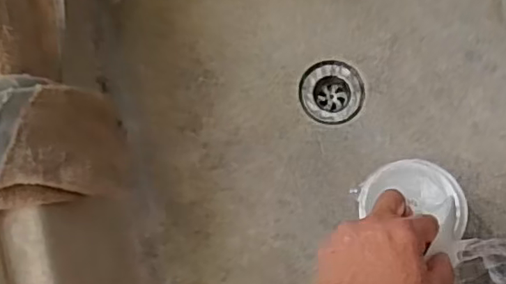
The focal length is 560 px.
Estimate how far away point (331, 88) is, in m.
0.588
